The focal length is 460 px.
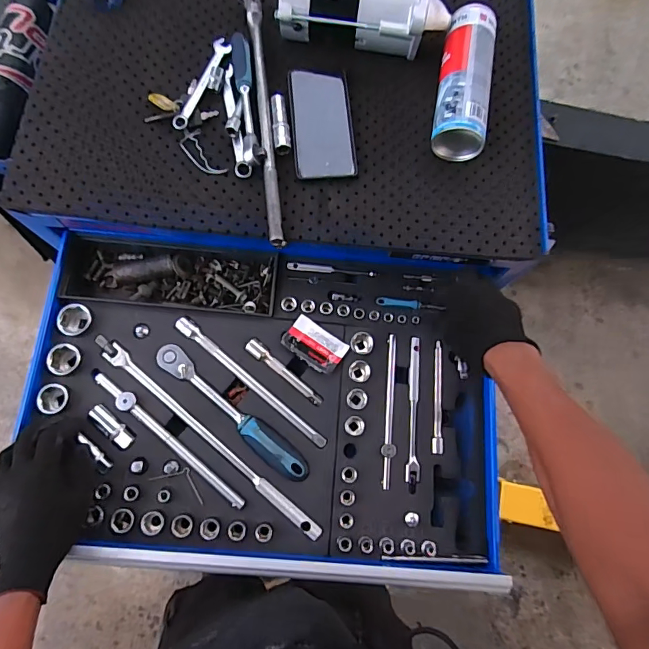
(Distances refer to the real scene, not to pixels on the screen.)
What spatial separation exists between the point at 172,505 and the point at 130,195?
0.38 meters

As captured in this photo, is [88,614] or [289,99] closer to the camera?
[289,99]

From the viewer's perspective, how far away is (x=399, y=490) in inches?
22.97

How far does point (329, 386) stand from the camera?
60.5 centimetres

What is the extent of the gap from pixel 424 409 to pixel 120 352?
41.0cm

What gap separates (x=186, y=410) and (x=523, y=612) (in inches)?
53.13

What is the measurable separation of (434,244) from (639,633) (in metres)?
0.41

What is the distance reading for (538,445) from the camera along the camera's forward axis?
0.42 m

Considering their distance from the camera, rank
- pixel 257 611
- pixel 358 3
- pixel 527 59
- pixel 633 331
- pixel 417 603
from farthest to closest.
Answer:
1. pixel 633 331
2. pixel 417 603
3. pixel 527 59
4. pixel 358 3
5. pixel 257 611

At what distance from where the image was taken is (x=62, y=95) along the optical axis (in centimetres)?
58.7

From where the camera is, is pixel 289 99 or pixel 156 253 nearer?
pixel 289 99

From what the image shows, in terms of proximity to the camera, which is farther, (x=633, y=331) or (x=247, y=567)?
(x=633, y=331)

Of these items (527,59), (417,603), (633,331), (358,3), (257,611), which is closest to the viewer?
(257,611)

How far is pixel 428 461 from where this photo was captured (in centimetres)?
59.3

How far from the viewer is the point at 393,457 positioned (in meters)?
0.59

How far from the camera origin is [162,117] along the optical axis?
59.1cm

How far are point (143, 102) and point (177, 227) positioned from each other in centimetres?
18.5

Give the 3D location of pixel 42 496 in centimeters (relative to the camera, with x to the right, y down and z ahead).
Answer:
(-30.6, 18.6, 50.2)

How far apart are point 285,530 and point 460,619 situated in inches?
38.64

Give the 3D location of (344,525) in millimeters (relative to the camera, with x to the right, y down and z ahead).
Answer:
(24, 243, 562)

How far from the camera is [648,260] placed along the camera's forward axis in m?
1.58

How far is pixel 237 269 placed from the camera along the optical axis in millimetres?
658

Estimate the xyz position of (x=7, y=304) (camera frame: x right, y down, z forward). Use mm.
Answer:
(-1033, -66, 1488)
